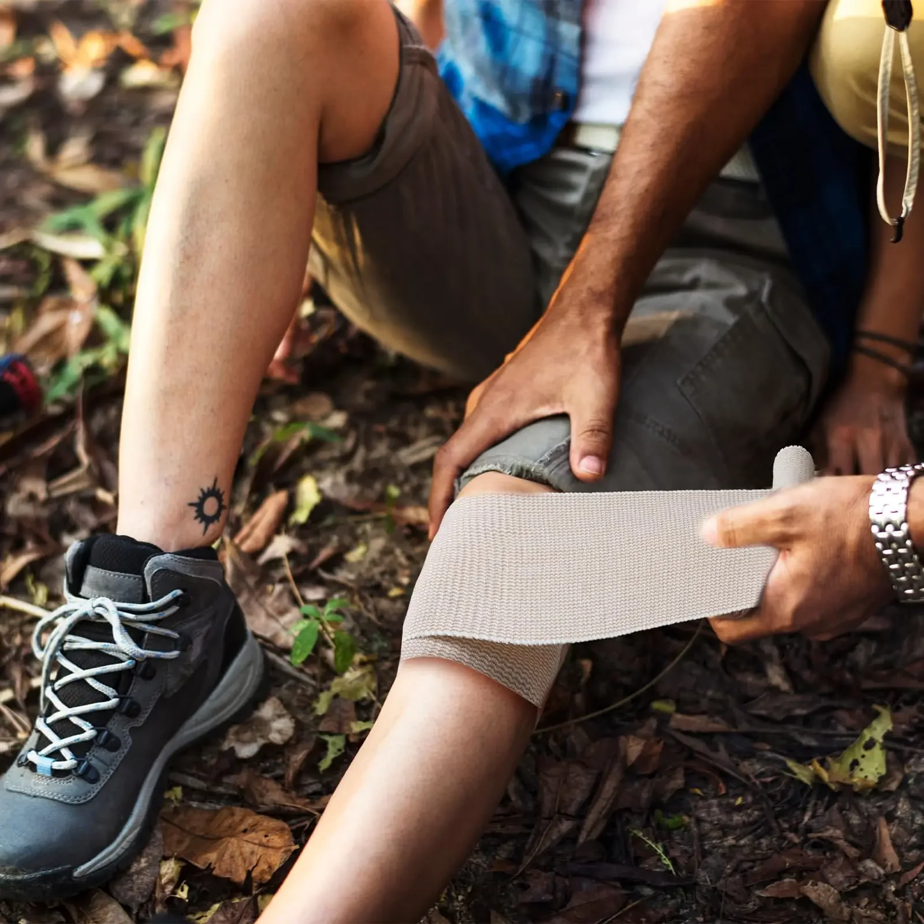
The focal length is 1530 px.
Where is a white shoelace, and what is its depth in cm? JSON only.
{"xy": [90, 675], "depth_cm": 111.8}
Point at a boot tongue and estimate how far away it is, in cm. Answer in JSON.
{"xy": [120, 588], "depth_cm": 111.1}
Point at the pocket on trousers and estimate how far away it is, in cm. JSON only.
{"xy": [759, 383], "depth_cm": 119.6}
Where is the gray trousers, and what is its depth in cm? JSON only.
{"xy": [517, 252], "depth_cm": 131.4}
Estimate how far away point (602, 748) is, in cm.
121.8
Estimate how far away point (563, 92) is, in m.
1.27
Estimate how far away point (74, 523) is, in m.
1.46
